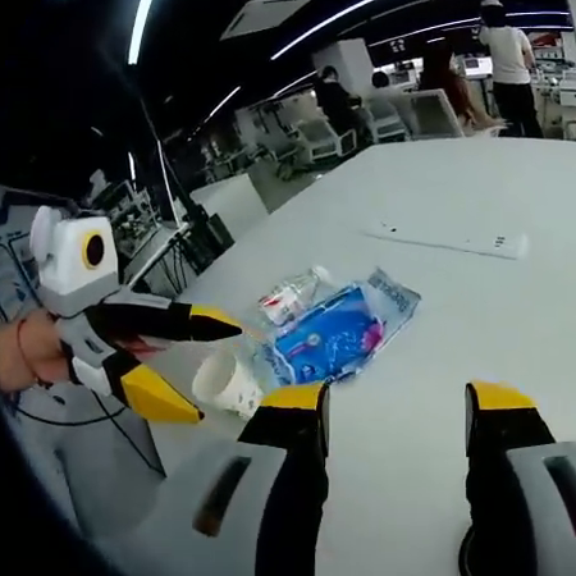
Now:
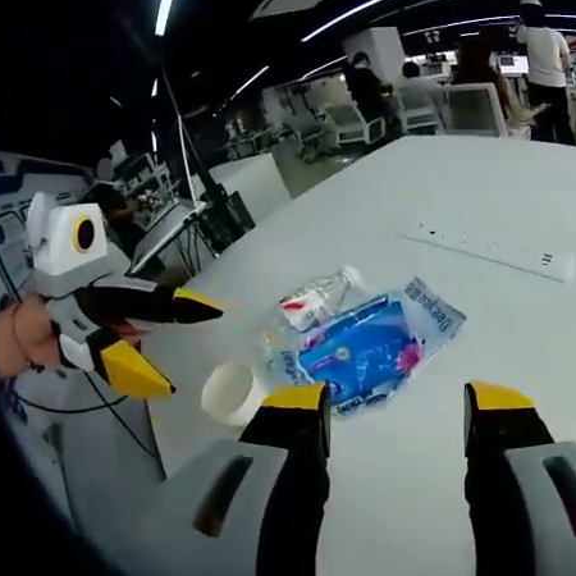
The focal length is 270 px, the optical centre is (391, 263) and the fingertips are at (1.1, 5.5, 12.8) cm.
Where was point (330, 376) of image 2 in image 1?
[305, 360]
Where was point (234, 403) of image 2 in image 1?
[219, 387]
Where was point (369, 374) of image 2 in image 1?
[338, 355]
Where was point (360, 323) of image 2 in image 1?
[327, 310]
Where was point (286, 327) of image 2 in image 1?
[265, 322]
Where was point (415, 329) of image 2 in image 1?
[376, 311]
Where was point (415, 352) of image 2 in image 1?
[377, 331]
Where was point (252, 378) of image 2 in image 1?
[235, 363]
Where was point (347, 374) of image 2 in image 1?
[319, 357]
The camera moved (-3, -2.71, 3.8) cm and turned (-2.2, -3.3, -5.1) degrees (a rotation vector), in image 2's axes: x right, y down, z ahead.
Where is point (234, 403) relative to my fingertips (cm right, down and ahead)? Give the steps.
Match in image 1: (219, 387)
Lens distortion: too large to triangulate
Estimated depth ≈ 19.5 cm
Right of the camera ≈ -14.6 cm
Down from the camera ≈ 13.1 cm
From the fingertips = (right, down, depth) - fingertips = (-14.6, 13.1, 19.5) - (1.1, 5.5, 12.8) = (-15.7, 7.6, 6.7) cm
If I closed now, would that point be between the fingertips? no
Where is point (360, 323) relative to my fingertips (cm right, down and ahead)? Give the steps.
Match in image 1: (327, 310)
Lens distortion: small
Corrected for the turn = (327, 310) rotated by (2.2, 3.3, 5.1) degrees = (340, 294)
Disparity in y = 294 - 323 = -29 px
Pixels from centre = 294 - 263 = 31 px
Depth = (focal length * move down - pixels from centre * move ahead) / disparity = (270 * (-2.71) - 31 * 3.8) / (-29) = (-731.7 - 117.8) / (-29) = -849.5 / (-29) = 29.3 cm
Right of the camera ≈ -3.5 cm
Down from the camera ≈ 6.6 cm
From the fingertips = (right, down, depth) - fingertips = (-3.5, 6.6, 29.3) - (1.1, 5.5, 12.8) = (-4.6, 1.1, 16.5) cm
If I closed now, would that point be between the fingertips? no
